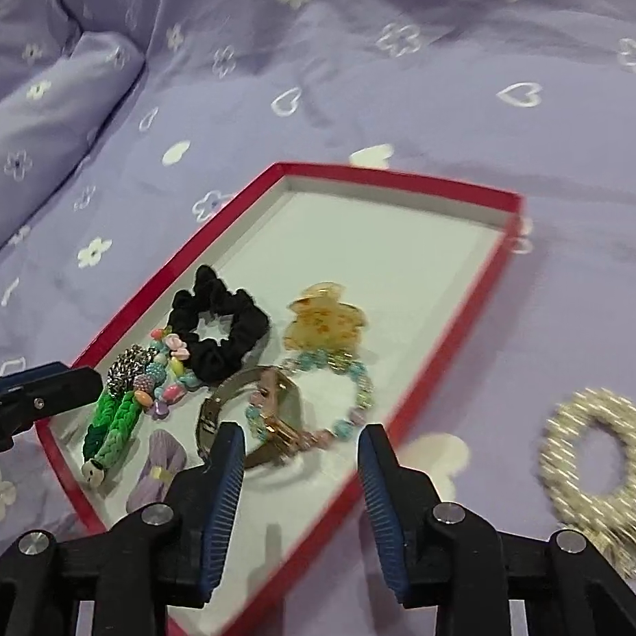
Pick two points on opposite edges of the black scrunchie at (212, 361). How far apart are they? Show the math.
Actual size ≈ 5.3 cm
Edges: (189, 353), (244, 290)
Size in the image = √((244 − 189)² + (353 − 290)²) = 84 px
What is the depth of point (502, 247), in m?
0.205
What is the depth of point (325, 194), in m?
0.333
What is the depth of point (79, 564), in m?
0.066
